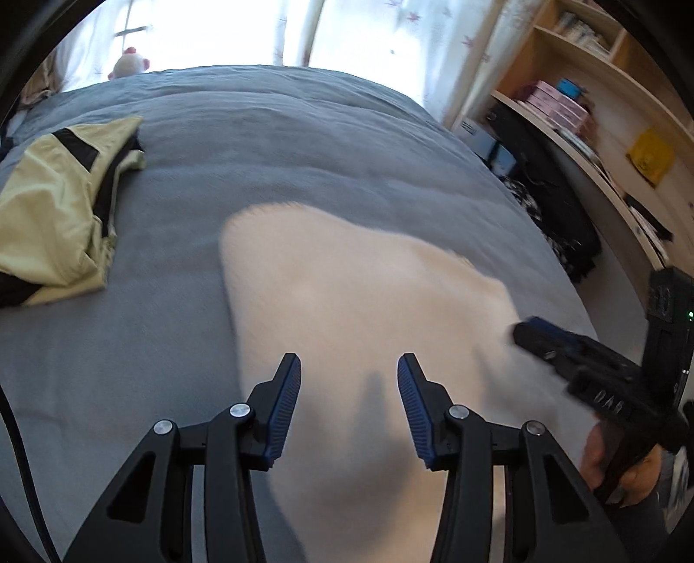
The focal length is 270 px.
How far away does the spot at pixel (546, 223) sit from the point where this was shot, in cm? Estimated at 78.7 centimetres.
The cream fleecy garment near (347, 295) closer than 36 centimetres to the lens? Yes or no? Yes
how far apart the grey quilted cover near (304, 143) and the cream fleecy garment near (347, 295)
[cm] Approximately 33.2 centimetres.
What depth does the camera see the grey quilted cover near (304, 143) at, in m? About 0.387 metres from the camera.
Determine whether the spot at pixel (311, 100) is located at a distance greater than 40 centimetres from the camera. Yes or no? Yes
